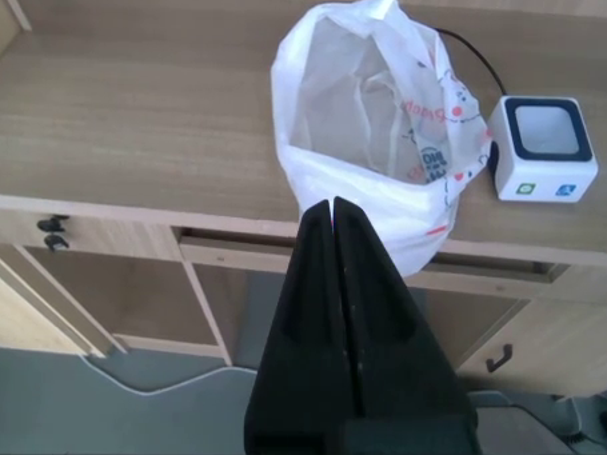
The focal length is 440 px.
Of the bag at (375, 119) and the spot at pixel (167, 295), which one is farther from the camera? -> spot at pixel (167, 295)
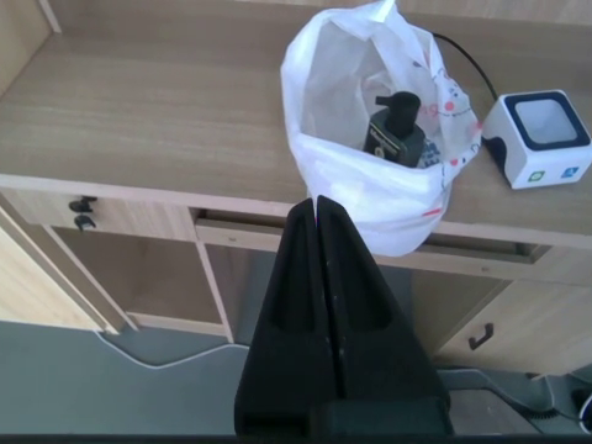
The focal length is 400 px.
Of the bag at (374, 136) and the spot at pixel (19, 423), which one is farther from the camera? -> spot at pixel (19, 423)
